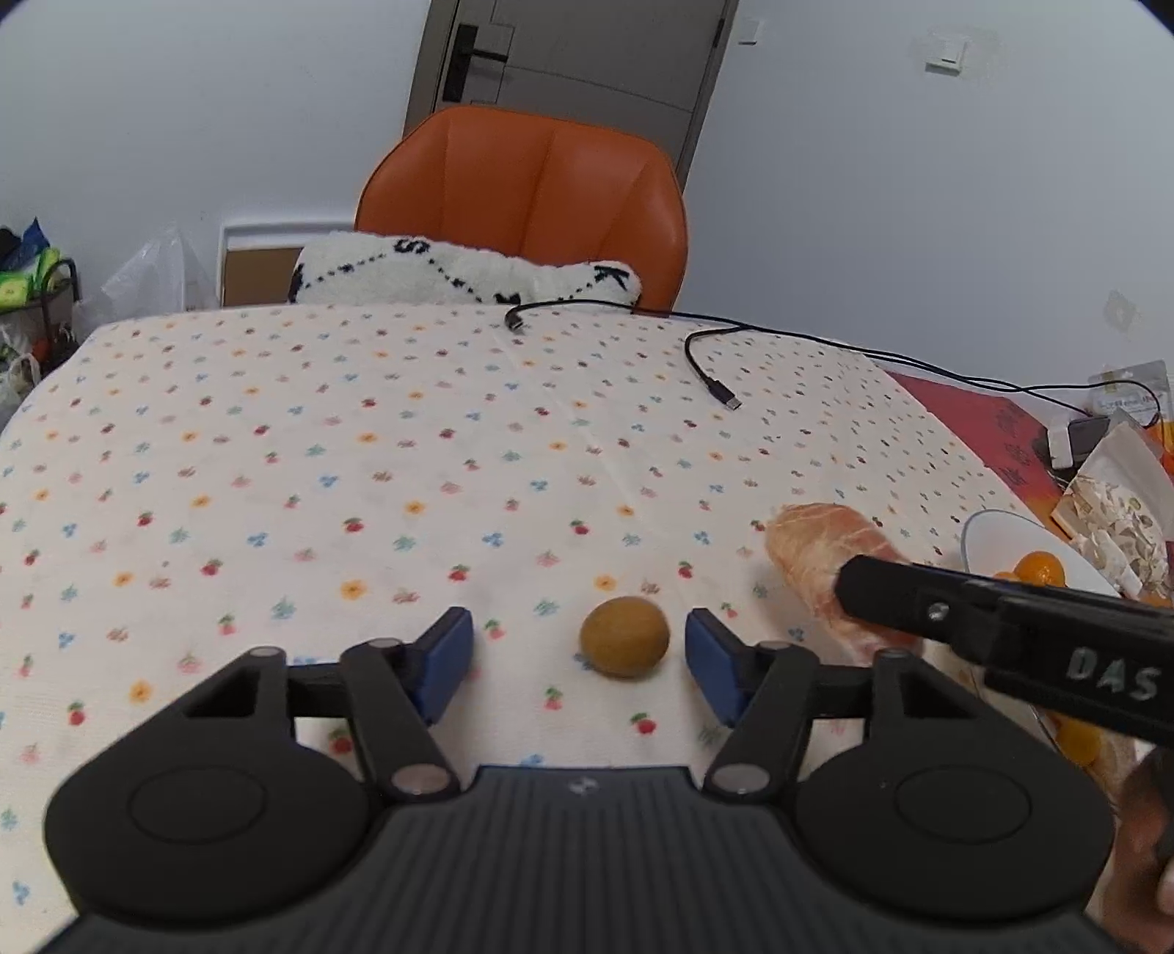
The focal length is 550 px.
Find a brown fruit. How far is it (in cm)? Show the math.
Location: (625, 630)
Edge pixels: (580, 637), (669, 637)
Apparent size = 669 - 580 = 89 px
True size ≈ 2.7 cm
Depth = focal length · true size / apparent size = 550 · 2.7 / 89 = 16.7 cm
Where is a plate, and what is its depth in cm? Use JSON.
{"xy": [996, 538], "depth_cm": 23.9}
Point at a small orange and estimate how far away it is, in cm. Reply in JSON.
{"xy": [1041, 568], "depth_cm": 21.4}
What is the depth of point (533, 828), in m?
0.052
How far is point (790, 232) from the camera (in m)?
1.180
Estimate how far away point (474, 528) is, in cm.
20.5
